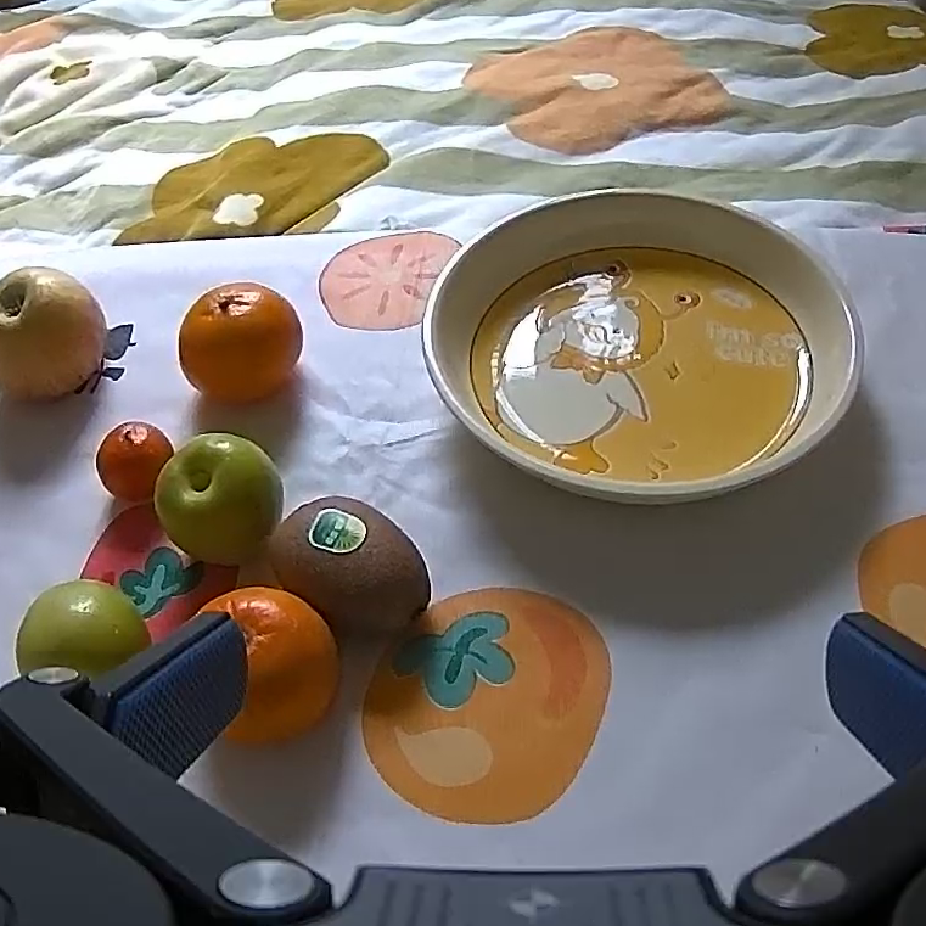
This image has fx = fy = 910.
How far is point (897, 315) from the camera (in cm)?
44.7
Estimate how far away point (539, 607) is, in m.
0.347
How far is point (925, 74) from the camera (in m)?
0.921
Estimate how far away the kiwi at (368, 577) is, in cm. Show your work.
Actual span ≈ 6.1 cm
Edges: (289, 516), (417, 615)
Span in the image = √((417 − 289)² + (615 − 516)²) = 162 px
Distance = focal length × actual span / span in the image = 910 × 6.1 / 162 = 34.3 cm
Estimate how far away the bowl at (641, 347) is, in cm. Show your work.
Actual span ≈ 19.6 cm
Edges: (424, 346), (860, 346)
Span in the image = 860 − 424 = 436 px
Distance = focal length × actual span / span in the image = 910 × 19.6 / 436 = 40.9 cm
